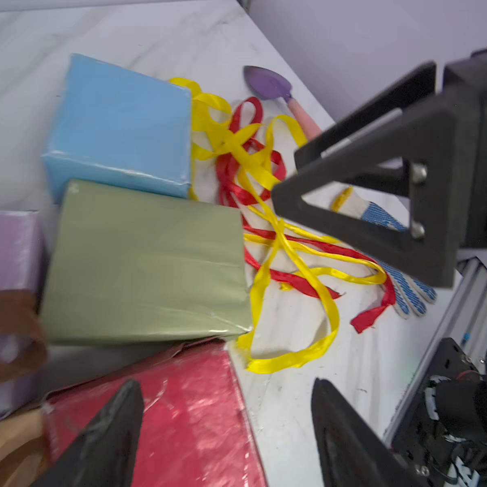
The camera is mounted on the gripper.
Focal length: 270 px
1. Going by the picture from the wrist, should the gripper shift up or shift down to point at the yellow ribbon located at (226,143)?
Up.
2. hmm, the dark red box located at (196,443)... left of my hand or right?
Left.
3. how far forward must the claw go to be level with the dark red box located at (196,443)
Around 0.051 m.
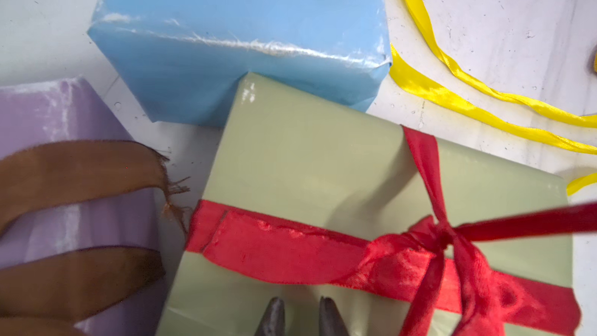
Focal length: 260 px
4. Going by the picture from the wrist, should the gripper shift up or shift down to point at the glossy olive green box located at (313,162)?
Up.
5. hmm, the red ribbon bow located at (263,246)... left of my hand or right?
Left.
6. how far forward must the claw go to be level with the smooth light blue box located at (205,14)
Around 0.061 m.
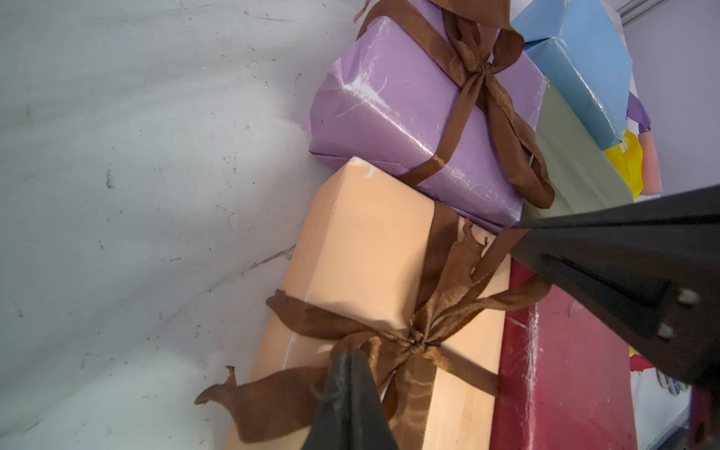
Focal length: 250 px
7. Going by the picture from the wrist, should the gripper shift up or shift down to point at the lilac gift box located at (386,96)?
Up.
8. hmm, the brown ribbon bow located at (473,19)... left of my hand or right?
Right.
9. how far forward must the claw go to be level with the lilac gift box located at (386,96)
Around 0.076 m.
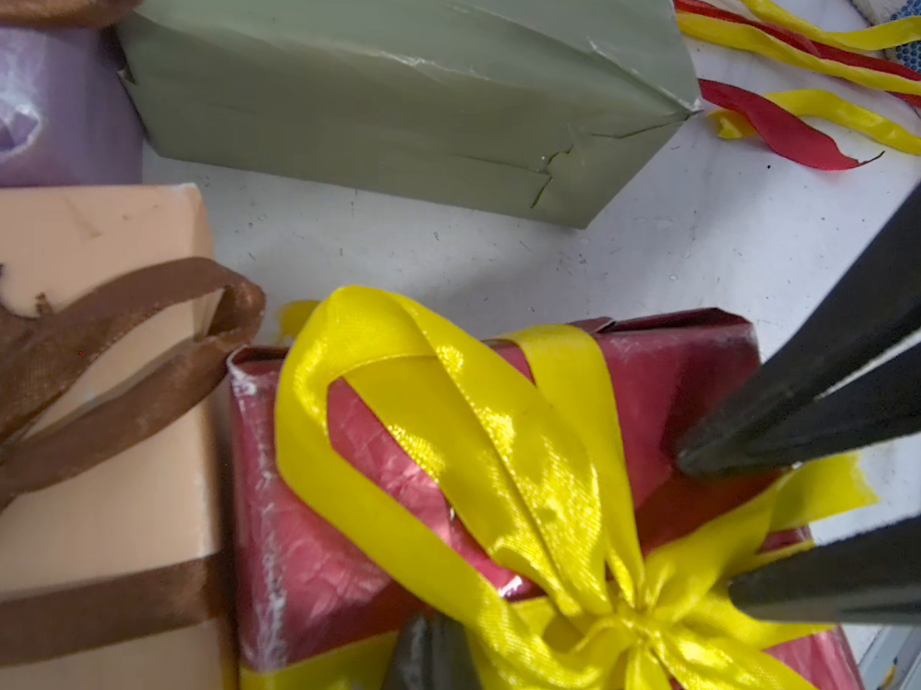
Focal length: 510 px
10. Going by the picture from the wrist, should the gripper shift up or shift down to point at the olive green box located at (432,54)?
Up.
11. how far forward must the claw go to be level with the olive green box located at (432,54)
Around 0.101 m.
